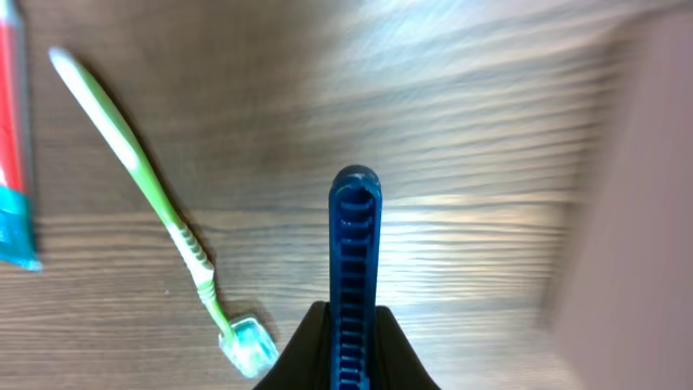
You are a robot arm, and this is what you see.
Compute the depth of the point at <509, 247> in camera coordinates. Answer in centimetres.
20.0 centimetres.

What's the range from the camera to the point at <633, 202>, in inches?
The camera is 7.4 inches from the point at <633, 202>.

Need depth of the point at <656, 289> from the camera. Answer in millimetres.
Close to 218 millimetres.

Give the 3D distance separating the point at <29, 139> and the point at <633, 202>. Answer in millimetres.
Estimated: 301 millimetres.

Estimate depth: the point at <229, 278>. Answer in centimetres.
The point at <229, 278> sits about 19.9 centimetres away.

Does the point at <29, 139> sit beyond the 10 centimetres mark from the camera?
yes

